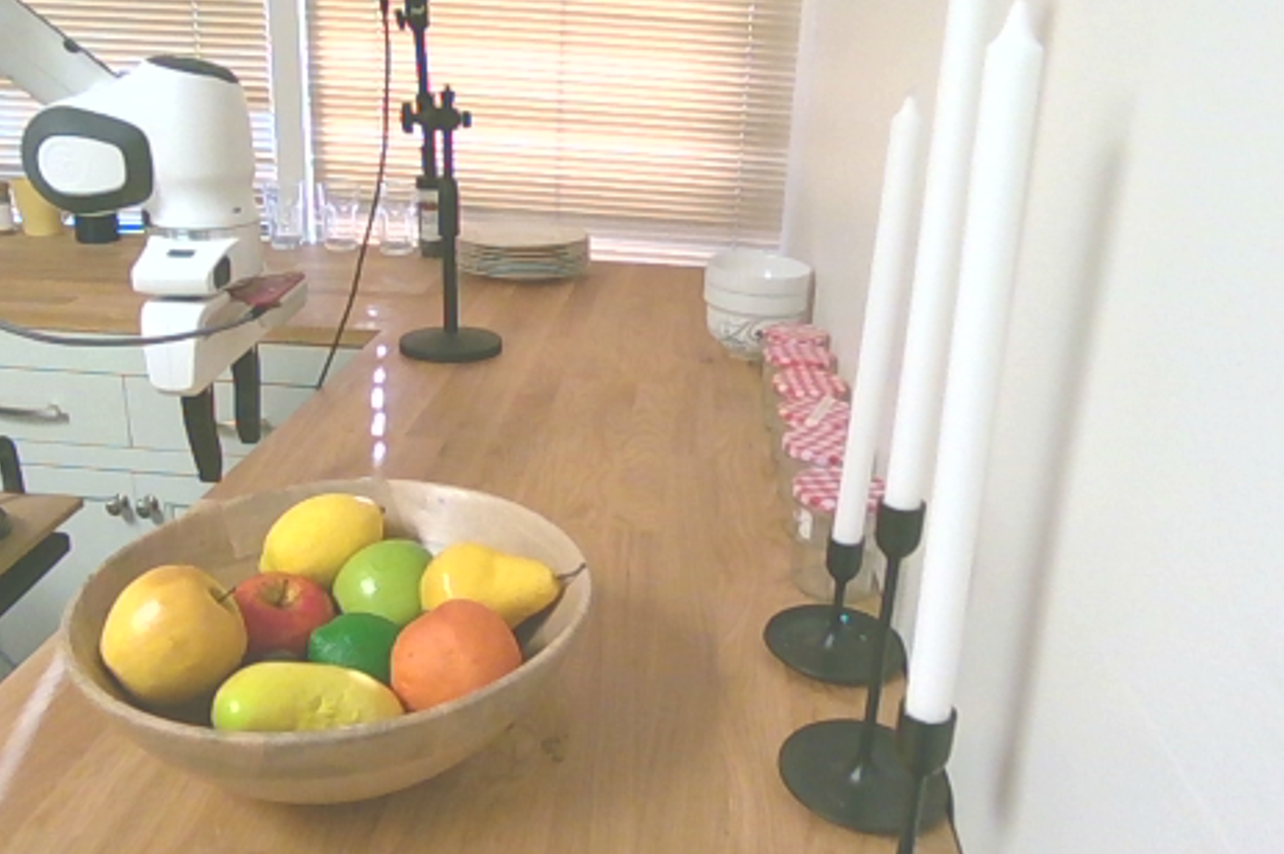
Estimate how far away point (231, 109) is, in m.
0.87
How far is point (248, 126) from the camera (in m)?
0.89
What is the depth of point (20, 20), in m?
0.93
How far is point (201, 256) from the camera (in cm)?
87.2
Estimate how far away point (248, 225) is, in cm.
90.4
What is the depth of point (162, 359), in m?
0.86
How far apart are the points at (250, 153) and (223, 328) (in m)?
0.15
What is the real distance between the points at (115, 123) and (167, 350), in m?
0.18
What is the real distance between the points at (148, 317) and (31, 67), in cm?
27.7
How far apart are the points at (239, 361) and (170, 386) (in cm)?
14.1
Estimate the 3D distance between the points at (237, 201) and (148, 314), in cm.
11.8
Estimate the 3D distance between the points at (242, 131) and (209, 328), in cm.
16.3
